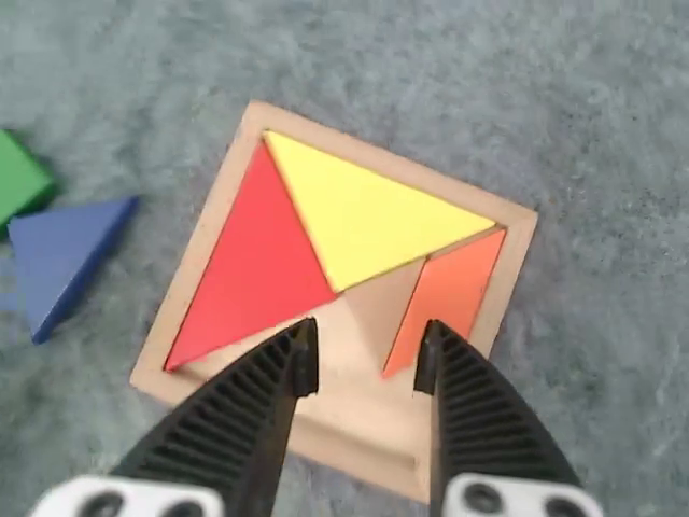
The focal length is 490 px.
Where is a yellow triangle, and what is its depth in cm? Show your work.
Position in the image: (361, 210)
Opposite edges: (334, 291), (381, 175)
Size in pixels = √((381 - 334)² + (291 - 175)²) = 125 px
Actual size ≈ 4.9 cm
Depth = focal length × actual size / size in pixels = 490 × 4.9 / 125 = 19.2 cm
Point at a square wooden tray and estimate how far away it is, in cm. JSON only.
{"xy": [355, 436], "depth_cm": 18.9}
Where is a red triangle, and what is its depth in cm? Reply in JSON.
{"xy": [253, 270], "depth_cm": 18.8}
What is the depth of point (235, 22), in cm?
20.4
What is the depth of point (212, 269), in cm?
18.8
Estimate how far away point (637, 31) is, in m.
0.211
